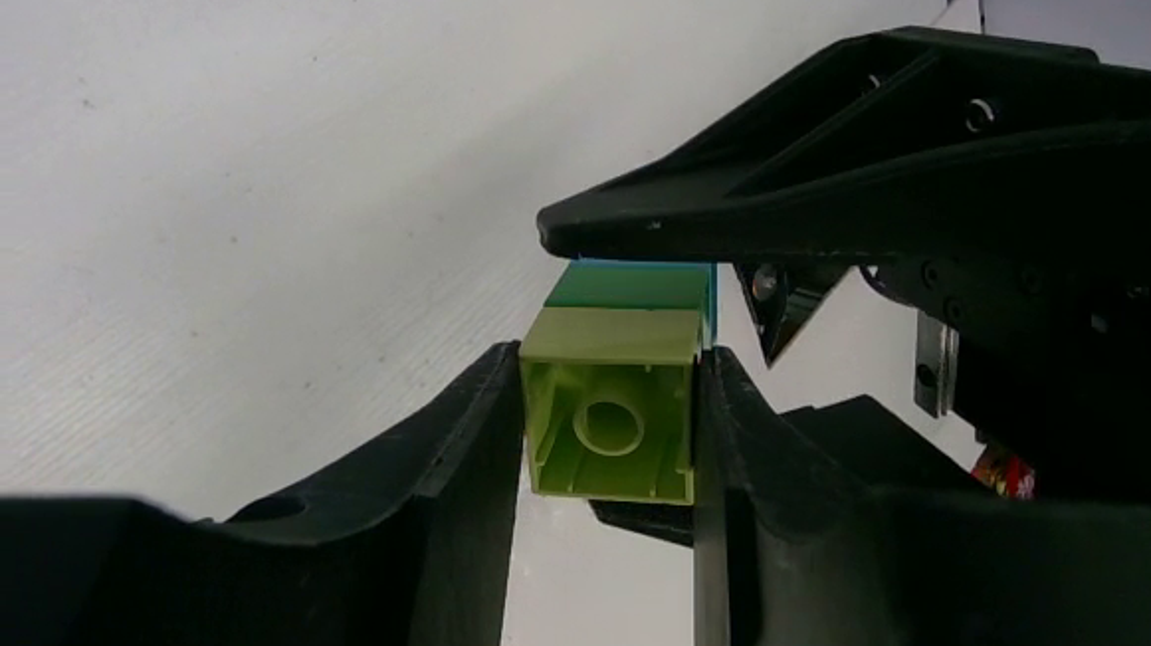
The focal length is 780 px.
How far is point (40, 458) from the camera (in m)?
0.273
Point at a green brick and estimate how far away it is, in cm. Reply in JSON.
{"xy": [605, 371], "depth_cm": 13.7}
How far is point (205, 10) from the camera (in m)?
0.278
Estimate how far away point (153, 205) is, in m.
0.281
